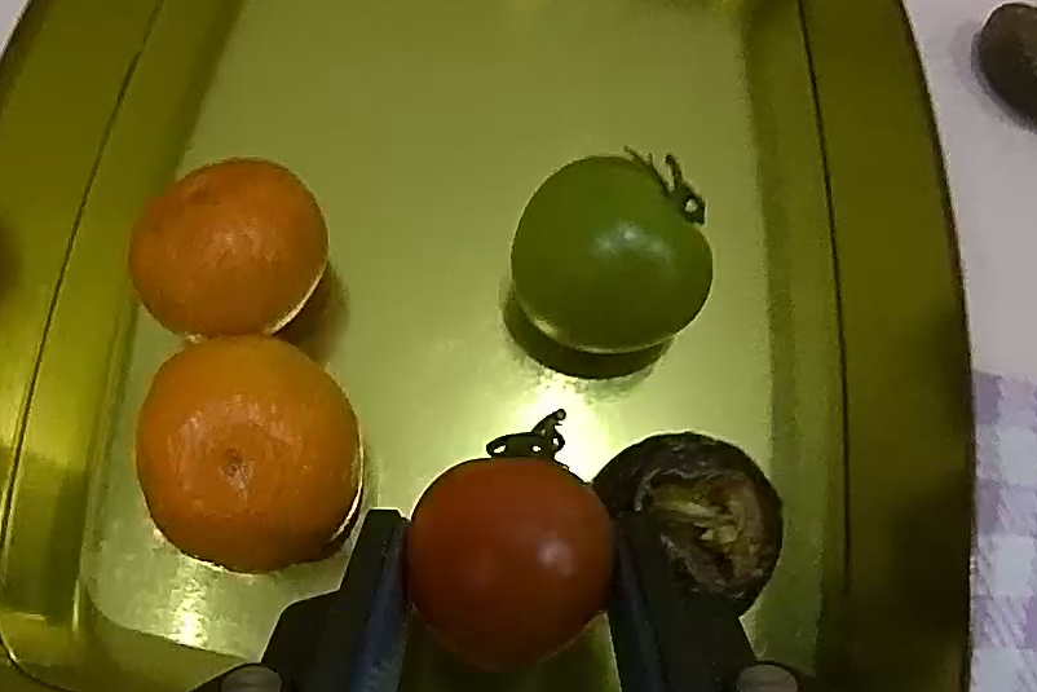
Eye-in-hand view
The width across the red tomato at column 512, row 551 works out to 2.9 cm.
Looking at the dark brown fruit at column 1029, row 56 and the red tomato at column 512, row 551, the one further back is the dark brown fruit.
